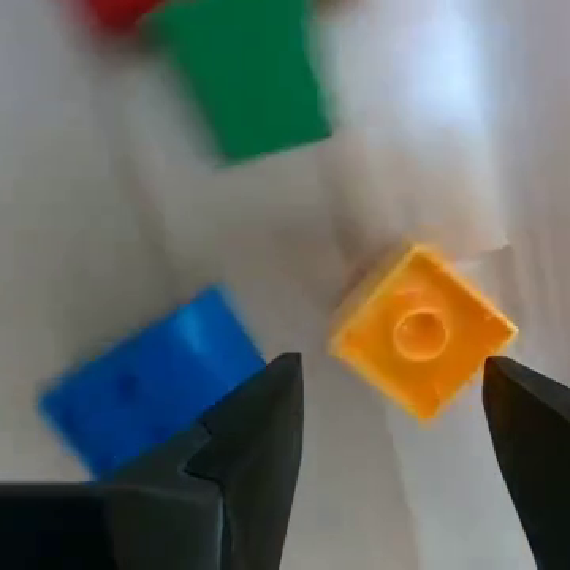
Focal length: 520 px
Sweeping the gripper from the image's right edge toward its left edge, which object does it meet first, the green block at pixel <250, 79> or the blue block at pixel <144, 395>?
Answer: The green block
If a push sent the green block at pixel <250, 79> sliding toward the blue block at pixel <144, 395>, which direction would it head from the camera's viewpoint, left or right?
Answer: Left
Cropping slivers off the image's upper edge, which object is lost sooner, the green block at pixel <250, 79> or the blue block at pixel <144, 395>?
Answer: The green block
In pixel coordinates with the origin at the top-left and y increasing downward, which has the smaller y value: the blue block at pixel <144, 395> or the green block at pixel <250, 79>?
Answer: The green block
